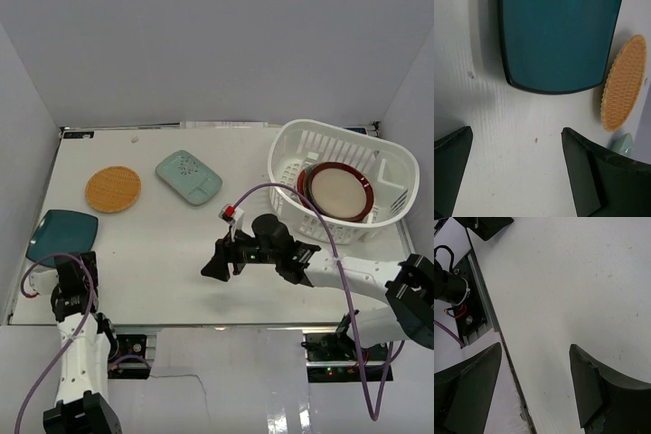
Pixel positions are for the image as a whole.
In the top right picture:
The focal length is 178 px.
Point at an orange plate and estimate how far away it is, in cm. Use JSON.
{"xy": [624, 83], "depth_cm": 32.5}
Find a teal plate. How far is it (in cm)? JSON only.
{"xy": [557, 45], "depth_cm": 16.9}
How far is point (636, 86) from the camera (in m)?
0.36
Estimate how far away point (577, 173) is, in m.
0.10
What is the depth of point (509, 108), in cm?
17.6
